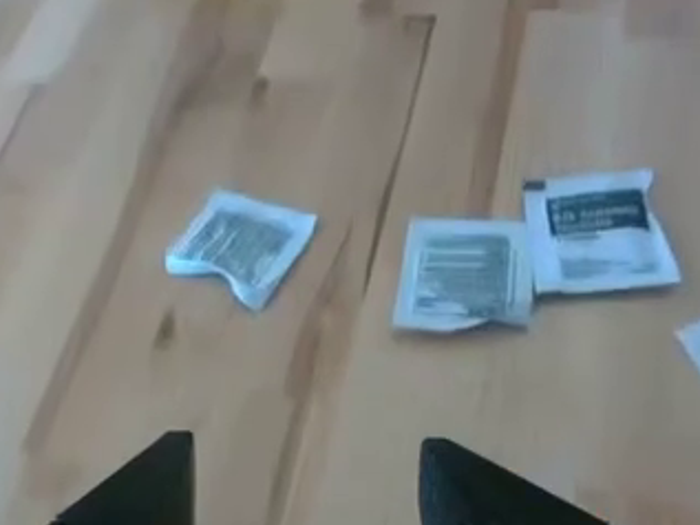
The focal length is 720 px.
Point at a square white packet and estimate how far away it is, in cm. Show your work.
Pixel: (467, 270)
Endpoints: (402, 275), (531, 275)
Size in the image = 531 − 402 = 129 px
Actual size ≈ 4.9 cm
Distance from the camera = focal length × actual size ÷ size in the image = 720 × 4.9 ÷ 129 = 27.3 cm
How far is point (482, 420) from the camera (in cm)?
25.8
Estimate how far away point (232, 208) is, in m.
0.34
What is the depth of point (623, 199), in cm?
28.2
